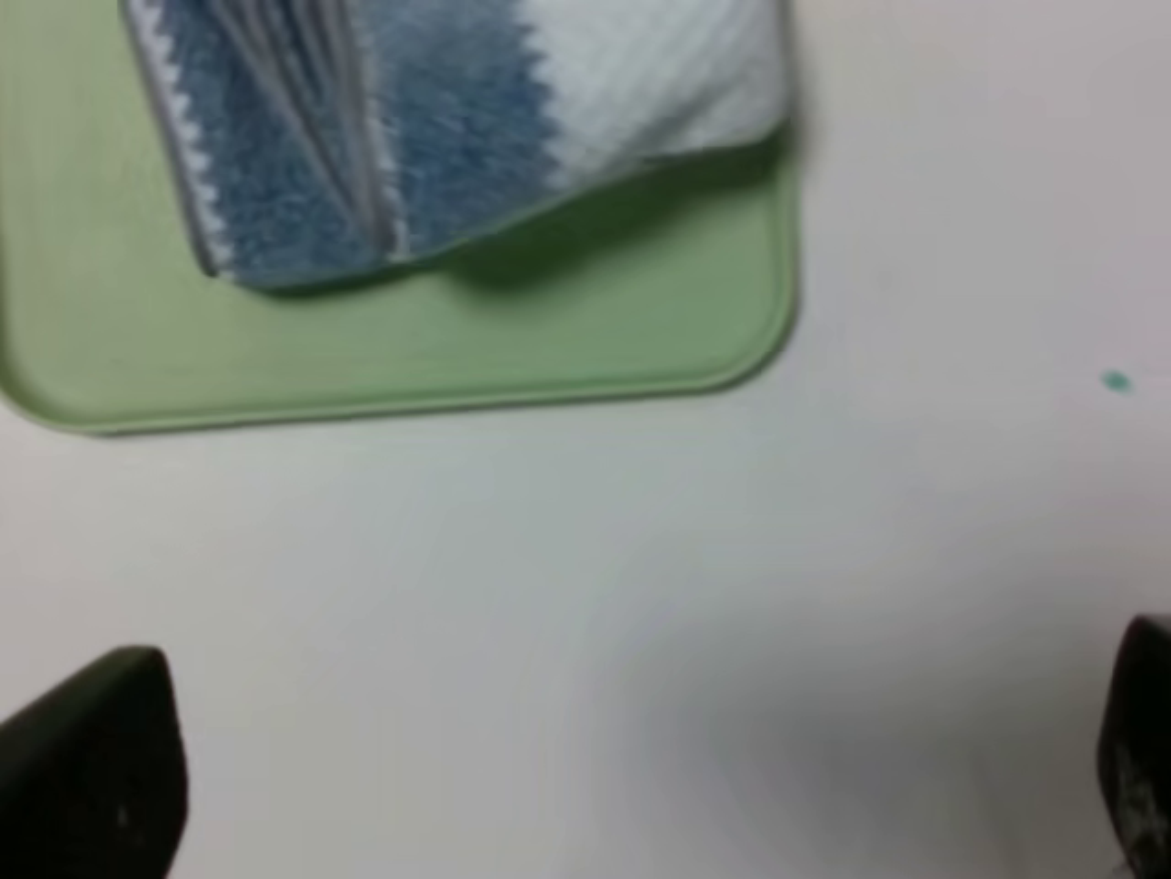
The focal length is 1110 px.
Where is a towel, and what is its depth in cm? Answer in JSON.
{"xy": [352, 138], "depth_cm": 31.5}
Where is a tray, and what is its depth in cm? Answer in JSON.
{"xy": [652, 288], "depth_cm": 37.0}
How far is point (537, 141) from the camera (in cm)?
30.3
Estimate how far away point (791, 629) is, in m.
0.383
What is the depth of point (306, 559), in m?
0.375
